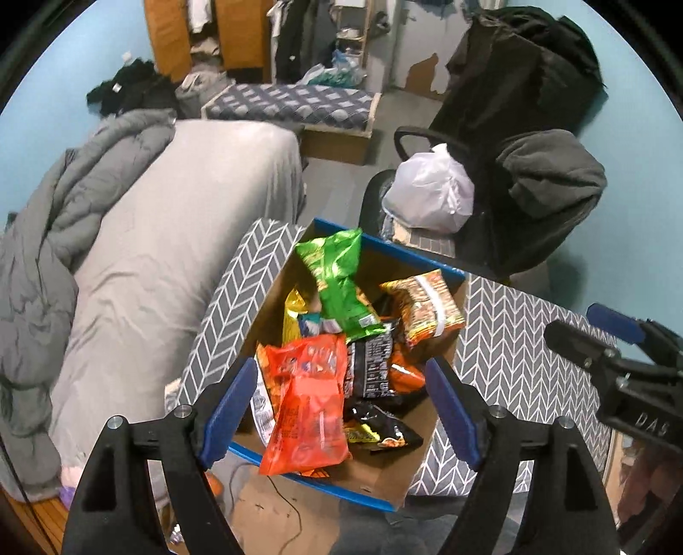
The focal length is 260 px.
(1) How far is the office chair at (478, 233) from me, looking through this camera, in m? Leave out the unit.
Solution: 0.769
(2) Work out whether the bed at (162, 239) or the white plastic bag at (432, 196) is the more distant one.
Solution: bed
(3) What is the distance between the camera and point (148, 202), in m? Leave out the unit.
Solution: 0.784
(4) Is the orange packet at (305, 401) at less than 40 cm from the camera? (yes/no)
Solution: Yes
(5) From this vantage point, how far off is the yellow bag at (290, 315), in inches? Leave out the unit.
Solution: 12.1
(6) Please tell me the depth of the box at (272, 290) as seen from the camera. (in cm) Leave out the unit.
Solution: 29.8
